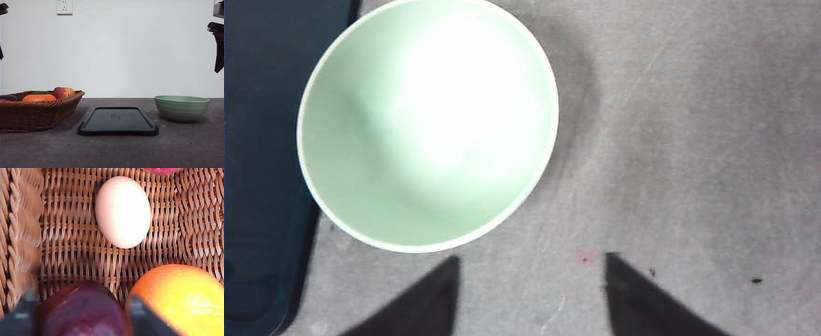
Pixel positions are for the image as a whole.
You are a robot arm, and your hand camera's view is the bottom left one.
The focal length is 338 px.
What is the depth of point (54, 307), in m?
0.212
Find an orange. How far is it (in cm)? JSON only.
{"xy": [185, 308], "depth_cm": 22.5}
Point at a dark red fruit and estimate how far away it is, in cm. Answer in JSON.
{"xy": [83, 332], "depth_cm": 20.2}
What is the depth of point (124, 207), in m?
0.258
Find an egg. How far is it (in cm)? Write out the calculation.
Location: (124, 212)
Edges: (115, 176), (130, 248)
Apparent size = √((130 − 115)² + (248 − 176)²) = 74 px
True size ≈ 5.9 cm
Distance = focal length × true size / apparent size = 338 × 5.9 / 74 = 26.9 cm
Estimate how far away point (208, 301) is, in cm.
22.9
